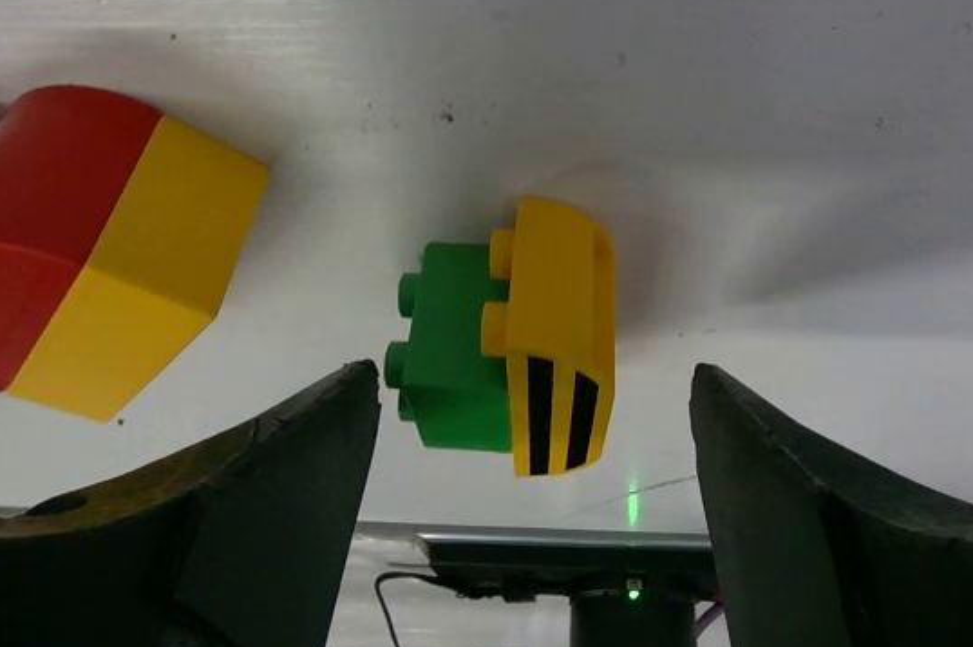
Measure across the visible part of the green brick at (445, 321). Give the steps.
Real span: about 4.1 cm
Edge pixels: (444, 242), (449, 448)
Apparent span = sqrt((449 - 444)^2 + (448 - 242)^2) = 206 px
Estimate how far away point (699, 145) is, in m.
0.112
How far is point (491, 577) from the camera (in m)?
0.371
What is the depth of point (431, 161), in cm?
11.8
